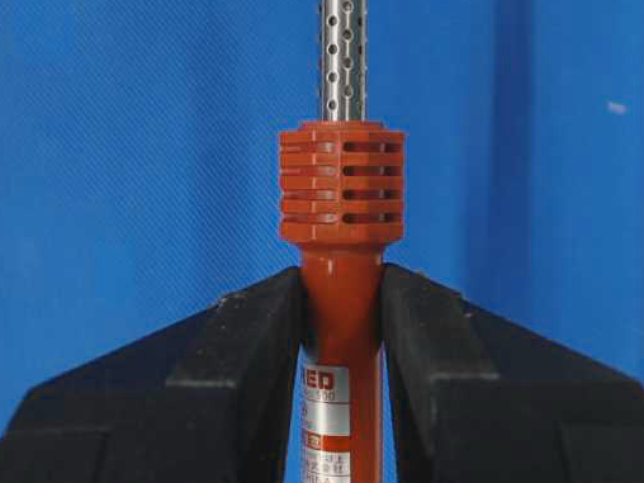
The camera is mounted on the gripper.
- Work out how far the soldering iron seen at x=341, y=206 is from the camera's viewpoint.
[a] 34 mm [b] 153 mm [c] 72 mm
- [b] 153 mm
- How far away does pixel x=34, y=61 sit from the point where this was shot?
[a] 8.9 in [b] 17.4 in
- [a] 8.9 in
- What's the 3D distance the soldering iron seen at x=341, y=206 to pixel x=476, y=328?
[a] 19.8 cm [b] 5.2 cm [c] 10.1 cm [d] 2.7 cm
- [b] 5.2 cm
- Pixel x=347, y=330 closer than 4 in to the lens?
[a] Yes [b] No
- [b] No
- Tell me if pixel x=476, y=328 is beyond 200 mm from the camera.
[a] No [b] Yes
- [a] No
